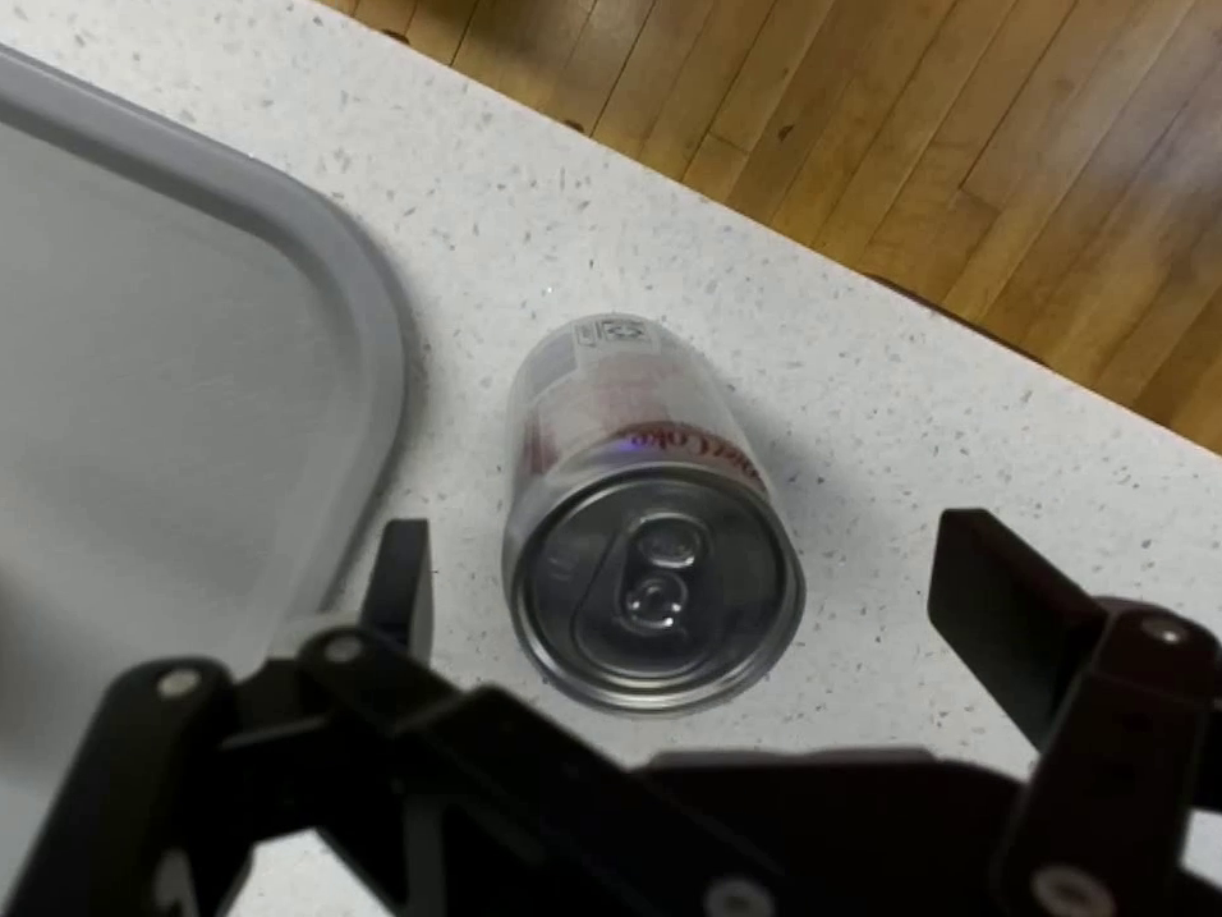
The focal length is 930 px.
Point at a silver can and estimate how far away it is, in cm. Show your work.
Location: (655, 582)
Opposite edges: (503, 568), (757, 467)
Apparent size = √((757 − 503)² + (568 − 467)²) = 273 px
Actual size ≈ 5.0 cm
Depth = focal length × actual size ÷ apparent size = 930 × 5.0 ÷ 273 = 17.0 cm
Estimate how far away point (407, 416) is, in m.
0.269
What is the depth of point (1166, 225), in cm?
109.6
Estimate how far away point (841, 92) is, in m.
1.050
